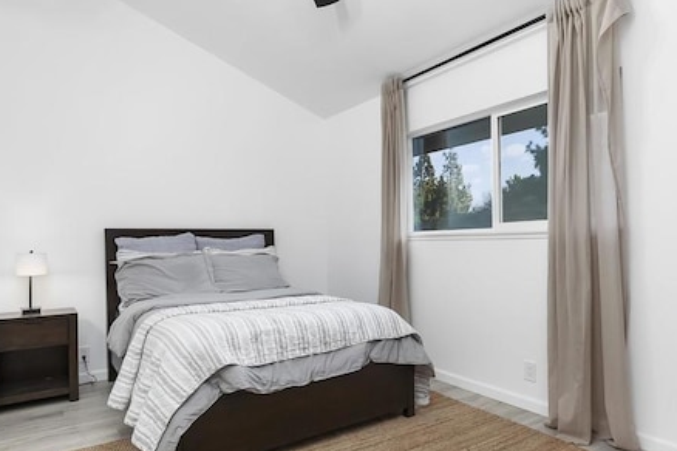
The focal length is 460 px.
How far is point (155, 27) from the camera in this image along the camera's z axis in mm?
3919

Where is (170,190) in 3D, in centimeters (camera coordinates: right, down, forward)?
(-139, -28, 392)

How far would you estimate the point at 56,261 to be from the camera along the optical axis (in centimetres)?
343

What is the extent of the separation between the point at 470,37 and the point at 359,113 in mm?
1387

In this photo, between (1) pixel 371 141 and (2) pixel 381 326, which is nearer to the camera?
(2) pixel 381 326

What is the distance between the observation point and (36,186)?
3.39m

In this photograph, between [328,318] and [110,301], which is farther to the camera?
[110,301]

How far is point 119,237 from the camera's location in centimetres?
361

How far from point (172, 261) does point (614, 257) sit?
283 cm

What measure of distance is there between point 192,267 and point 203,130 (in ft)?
4.32

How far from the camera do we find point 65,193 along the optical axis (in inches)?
138

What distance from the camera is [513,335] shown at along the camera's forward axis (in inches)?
113

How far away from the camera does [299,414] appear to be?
227 cm

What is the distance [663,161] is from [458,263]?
1.41m

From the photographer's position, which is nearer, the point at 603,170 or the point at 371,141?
the point at 603,170

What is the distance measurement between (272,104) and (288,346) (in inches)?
113

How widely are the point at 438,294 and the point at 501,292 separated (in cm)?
57

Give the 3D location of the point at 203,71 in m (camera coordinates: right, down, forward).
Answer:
(-1.16, -1.32, 4.11)

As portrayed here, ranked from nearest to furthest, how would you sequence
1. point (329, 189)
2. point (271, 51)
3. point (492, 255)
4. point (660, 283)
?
point (660, 283), point (492, 255), point (271, 51), point (329, 189)

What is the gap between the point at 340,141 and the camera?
4547 mm

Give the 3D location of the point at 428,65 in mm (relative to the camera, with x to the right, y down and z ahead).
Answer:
(681, -1191, 3521)

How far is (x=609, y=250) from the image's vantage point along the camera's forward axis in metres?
2.28

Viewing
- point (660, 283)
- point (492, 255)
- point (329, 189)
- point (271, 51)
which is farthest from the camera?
point (329, 189)
